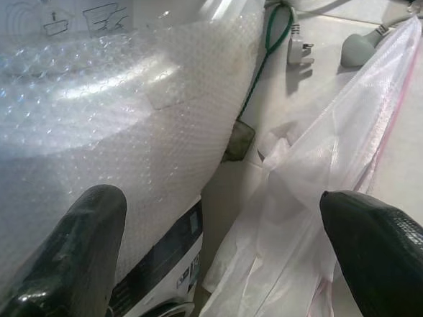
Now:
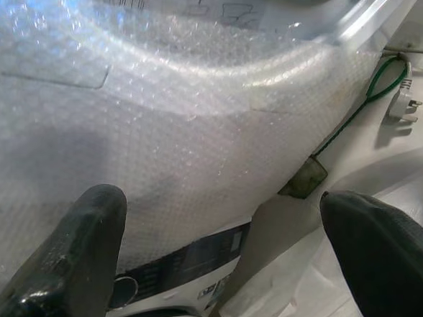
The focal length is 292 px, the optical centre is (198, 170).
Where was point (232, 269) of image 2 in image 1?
[199, 247]
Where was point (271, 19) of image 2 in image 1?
[143, 11]
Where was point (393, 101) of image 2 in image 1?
[289, 49]
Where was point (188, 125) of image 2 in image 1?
[95, 154]
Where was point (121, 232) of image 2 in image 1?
on the gripper
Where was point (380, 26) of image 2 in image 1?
out of view
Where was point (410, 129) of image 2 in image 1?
[311, 70]
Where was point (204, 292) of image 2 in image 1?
[181, 279]
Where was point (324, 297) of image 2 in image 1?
[285, 243]
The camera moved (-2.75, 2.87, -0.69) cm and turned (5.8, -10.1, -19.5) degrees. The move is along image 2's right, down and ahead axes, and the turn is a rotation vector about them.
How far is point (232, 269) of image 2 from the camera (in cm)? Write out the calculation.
Same point in image 1: (199, 247)
Lens distortion: small
Without the rotation = (199, 247) rotated by (-5.8, 10.1, 19.5) degrees = (219, 284)
Shift in y = 284 − 269 = 15 px
Pixels from centre = 284 − 170 = 114 px
Depth = (focal length × move down − pixels from centre × move ahead) ÷ shift = (292 × 2.87 − 114 × (-0.69)) ÷ 15 = (838.04 − (-78.66)) ÷ 15 = 916.7 ÷ 15 = 61.1 cm
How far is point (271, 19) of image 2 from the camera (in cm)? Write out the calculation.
Same point in image 1: (143, 11)
Lens distortion: small
Without the rotation = (143, 11) rotated by (-5.8, 10.1, 19.5) degrees = (244, 47)
Shift in y = 47 − 19 = 28 px
Pixels from centre = 47 − 170 = -123 px
Depth = (focal length × move down − pixels from centre × move ahead) ÷ shift = (292 × 2.87 − (-123) × (-0.69)) ÷ 28 = (838.04 − 84.87) ÷ 28 = 753.17 ÷ 28 = 26.9 cm
